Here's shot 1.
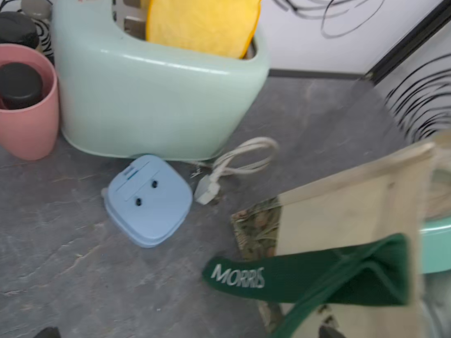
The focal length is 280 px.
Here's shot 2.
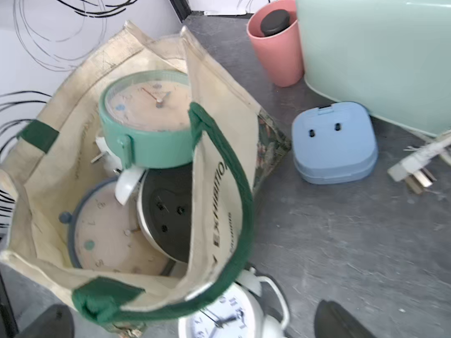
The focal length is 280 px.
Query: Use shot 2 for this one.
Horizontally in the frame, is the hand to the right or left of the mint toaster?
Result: Left
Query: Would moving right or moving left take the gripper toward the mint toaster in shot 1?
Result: Left
